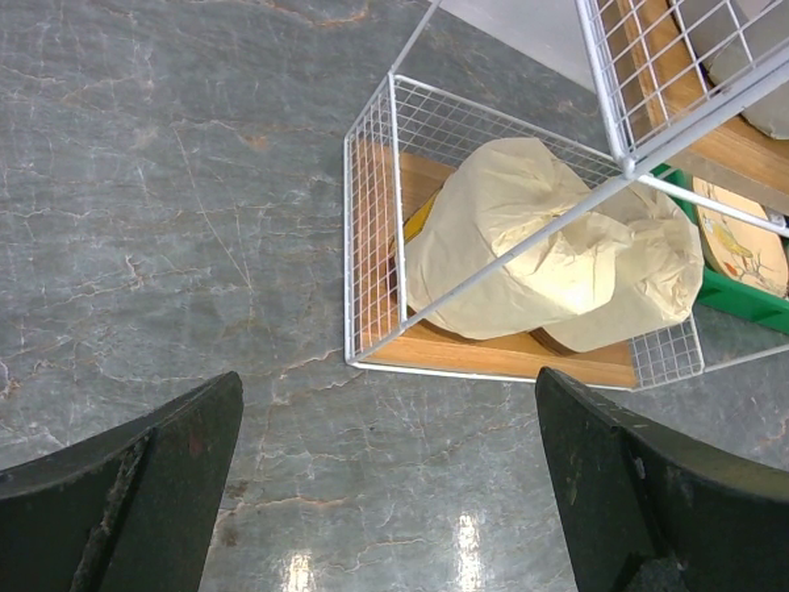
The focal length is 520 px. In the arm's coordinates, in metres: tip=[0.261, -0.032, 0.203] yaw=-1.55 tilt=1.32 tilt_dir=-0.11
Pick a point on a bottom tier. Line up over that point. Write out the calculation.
Bottom tier: pixel (492, 357)
Spot straight below the gripper: (243, 465)
Offset right in the image ≈ 0.187 m
Offset up in the image ≈ 0.095 m
Image right, in the arm's axes = (cos(yaw), sin(yaw)) = (cos(-1.55), sin(-1.55)) = (0.021, -1.000)
Image up, in the arm's axes = (-sin(yaw), cos(yaw)) = (1.000, 0.021)
Move = offset right × image right + offset up × image up = 0.187 × (0.021, -1.000) + 0.095 × (1.000, 0.021) = (0.099, -0.185) m
Goal = tip + move = (0.261, -0.032) + (0.099, -0.185) = (0.360, -0.217) m
Length of the move = √(0.099² + (-0.185)²) = 0.210 m
Lined up before moving (within 0.02 m)? 0.210 ≥ 0.02, so no
